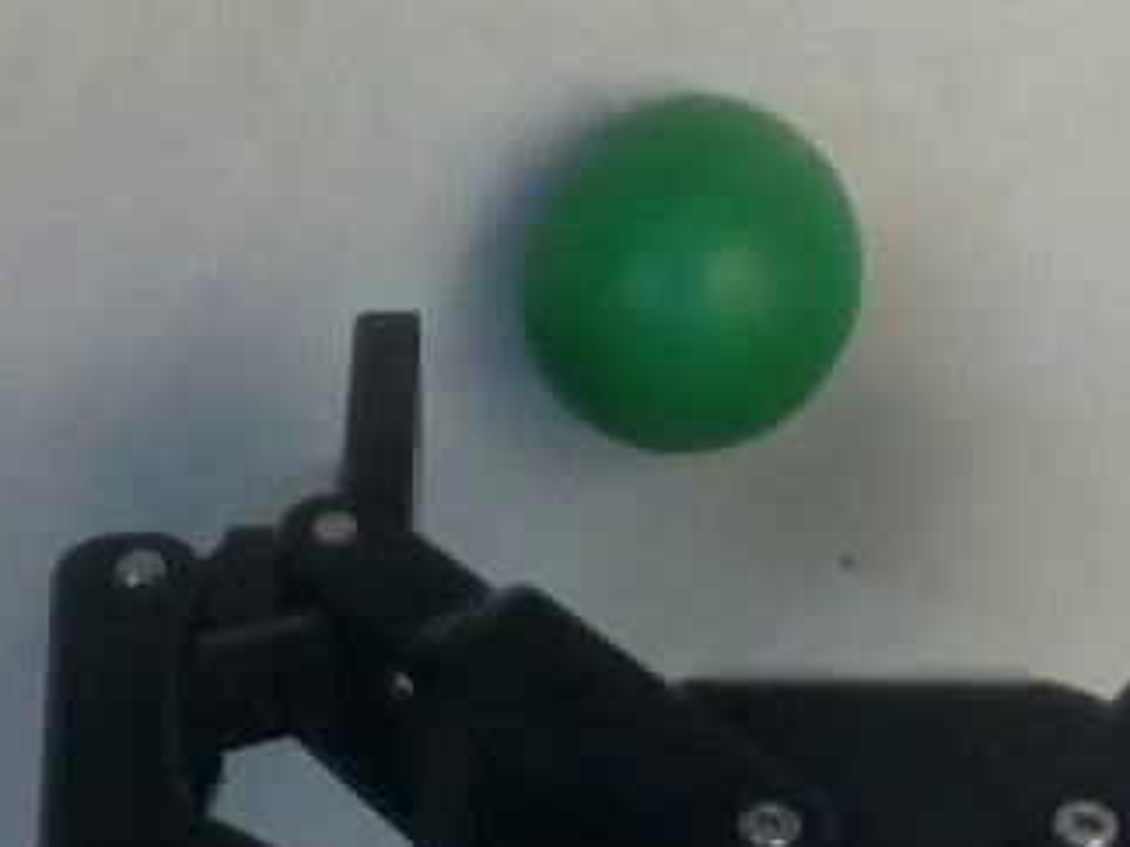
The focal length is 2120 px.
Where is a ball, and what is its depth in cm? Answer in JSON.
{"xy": [690, 257], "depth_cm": 24.8}
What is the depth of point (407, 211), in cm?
27.9
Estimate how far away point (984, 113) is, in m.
0.28
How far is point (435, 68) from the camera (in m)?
0.27
